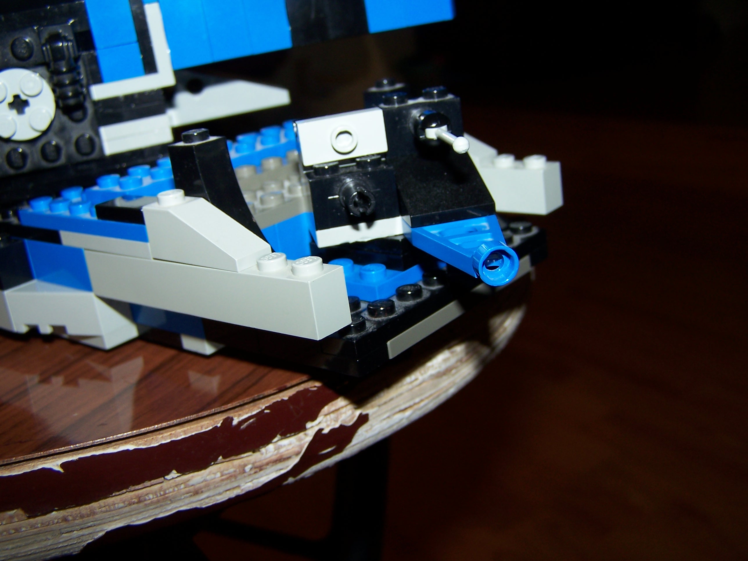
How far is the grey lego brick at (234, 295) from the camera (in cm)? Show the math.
Endpoints: (93, 288), (348, 303)
Real size ≈ 4.6 cm
Size in the image = √((348 − 93)² + (303 − 288)²) = 255 px
Focal length ≈ 860 px
Distance from the camera = focal length × real size / size in the image = 860 × 4.6 / 255 = 15.5 cm
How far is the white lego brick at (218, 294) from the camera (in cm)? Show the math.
Endpoints: (92, 289), (348, 302)
Real size ≈ 4.7 cm
Size in the image = √((348 − 92)² + (302 − 289)²) = 256 px
Distance from the camera = focal length × real size / size in the image = 860 × 4.7 / 256 = 15.8 cm
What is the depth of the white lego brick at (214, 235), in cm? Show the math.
Endpoints: (145, 224), (269, 244)
Real size ≈ 2.2 cm
Size in the image = √((269 − 145)² + (244 − 224)²) = 126 px
Distance from the camera = focal length × real size / size in the image = 860 × 2.2 / 126 = 15.0 cm
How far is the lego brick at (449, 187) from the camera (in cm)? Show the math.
Endpoints: (400, 208), (488, 191)
Real size ≈ 1.7 cm
Size in the image = √((488 − 400)² + (208 − 191)²) = 90 px
Distance from the camera = focal length × real size / size in the image = 860 × 1.7 / 90 = 16.2 cm
